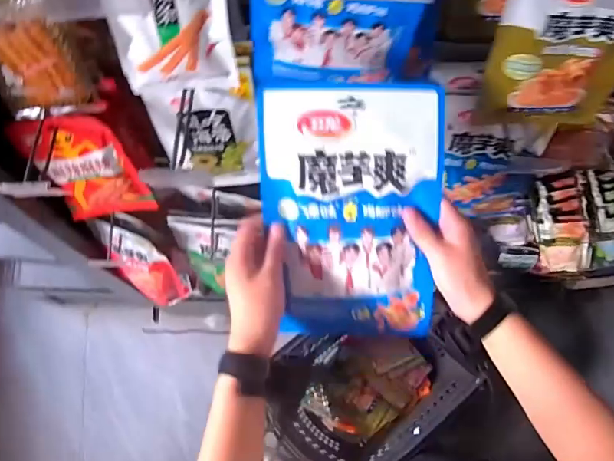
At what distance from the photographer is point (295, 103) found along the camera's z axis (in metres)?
0.40

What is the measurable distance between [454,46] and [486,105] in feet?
0.58

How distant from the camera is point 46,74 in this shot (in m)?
0.46

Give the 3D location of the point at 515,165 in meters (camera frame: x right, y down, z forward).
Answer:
(0.325, -0.097, 0.682)

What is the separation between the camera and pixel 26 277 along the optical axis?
137.9 centimetres

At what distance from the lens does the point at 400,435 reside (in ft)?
3.49

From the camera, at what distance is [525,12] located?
1.146 ft

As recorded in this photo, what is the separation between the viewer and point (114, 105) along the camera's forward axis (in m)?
0.64

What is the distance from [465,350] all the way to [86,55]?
1.762 feet

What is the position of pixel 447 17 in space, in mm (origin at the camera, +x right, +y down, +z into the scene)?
(190, -284, 568)

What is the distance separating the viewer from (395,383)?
124.4 cm

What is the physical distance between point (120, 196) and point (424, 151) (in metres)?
0.54

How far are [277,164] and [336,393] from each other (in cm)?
97.0

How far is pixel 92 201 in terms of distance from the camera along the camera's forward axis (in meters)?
0.77

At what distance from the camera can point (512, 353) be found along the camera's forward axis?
0.40 meters

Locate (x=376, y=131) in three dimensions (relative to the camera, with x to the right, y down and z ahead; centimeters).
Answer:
(6.2, -8.7, 40.7)
